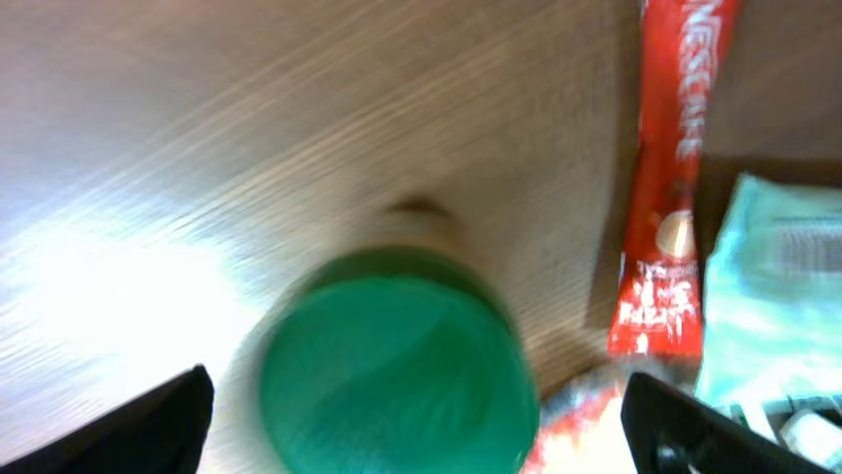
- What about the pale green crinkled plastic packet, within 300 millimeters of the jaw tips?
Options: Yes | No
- Yes
